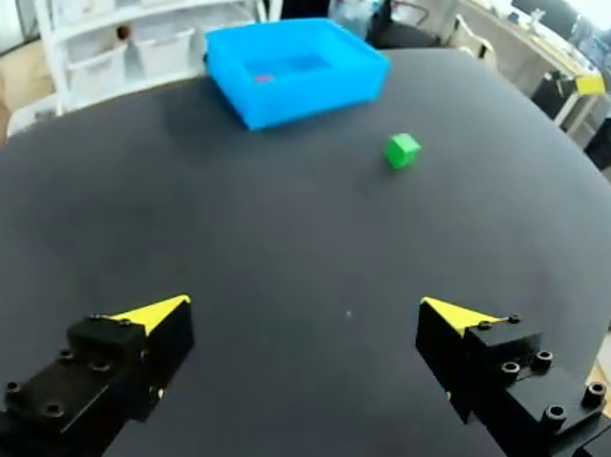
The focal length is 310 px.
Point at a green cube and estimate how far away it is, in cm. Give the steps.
Location: (401, 151)
Edges: (393, 168), (409, 134)
Apparent size = √((409 - 393)² + (168 - 134)²) = 38 px
Real size ≈ 4.8 cm
Distance = focal length · real size / apparent size = 310 · 4.8 / 38 = 39.2 cm
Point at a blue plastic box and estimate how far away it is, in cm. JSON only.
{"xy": [302, 77], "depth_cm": 35.8}
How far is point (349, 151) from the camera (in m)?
0.389
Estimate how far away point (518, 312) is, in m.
0.273
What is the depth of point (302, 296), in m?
0.259
